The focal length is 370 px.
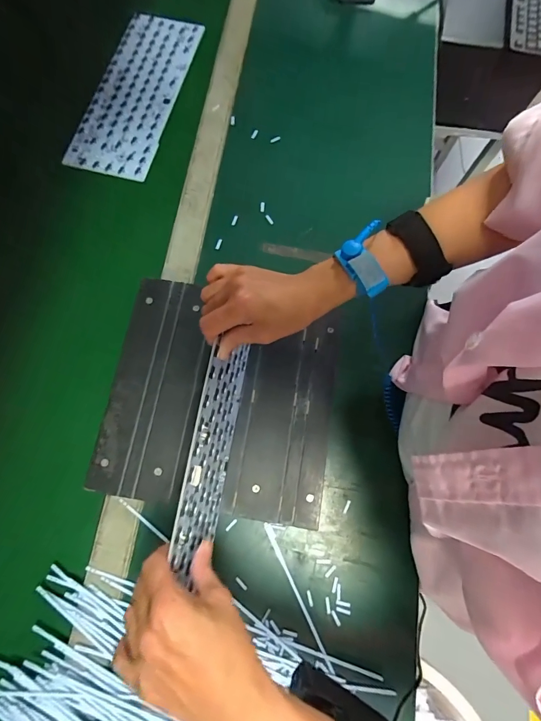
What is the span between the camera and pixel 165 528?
1.306 feet

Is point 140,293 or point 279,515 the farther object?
point 140,293

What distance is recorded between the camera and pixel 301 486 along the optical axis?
15.80 inches

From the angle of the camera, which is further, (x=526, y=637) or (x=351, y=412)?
(x=351, y=412)

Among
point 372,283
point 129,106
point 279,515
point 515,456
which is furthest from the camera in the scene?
point 129,106

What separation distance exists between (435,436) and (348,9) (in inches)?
27.52

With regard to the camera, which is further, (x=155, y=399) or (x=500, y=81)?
(x=500, y=81)

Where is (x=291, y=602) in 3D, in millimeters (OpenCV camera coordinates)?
(21, 248, 395)

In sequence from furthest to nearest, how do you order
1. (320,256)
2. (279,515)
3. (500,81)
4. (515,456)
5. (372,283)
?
(500,81), (320,256), (279,515), (372,283), (515,456)

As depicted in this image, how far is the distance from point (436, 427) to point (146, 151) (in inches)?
20.69

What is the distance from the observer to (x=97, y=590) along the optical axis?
38.9cm

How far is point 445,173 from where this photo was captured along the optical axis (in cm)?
127.2

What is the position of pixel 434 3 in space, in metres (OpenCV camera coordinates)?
(0.282, -0.614, 0.601)

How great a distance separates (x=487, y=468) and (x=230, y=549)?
0.292 metres

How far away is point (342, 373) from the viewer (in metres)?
0.436

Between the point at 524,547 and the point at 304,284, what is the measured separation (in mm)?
217

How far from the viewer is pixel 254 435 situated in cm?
41.5

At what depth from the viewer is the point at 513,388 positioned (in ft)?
0.674

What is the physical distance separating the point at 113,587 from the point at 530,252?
1.510 ft

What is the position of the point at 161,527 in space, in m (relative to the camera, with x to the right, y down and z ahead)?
(-0.116, 0.175, 0.399)

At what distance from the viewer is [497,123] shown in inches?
33.40

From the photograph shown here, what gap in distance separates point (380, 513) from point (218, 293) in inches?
11.63

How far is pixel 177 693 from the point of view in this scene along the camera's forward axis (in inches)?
9.05
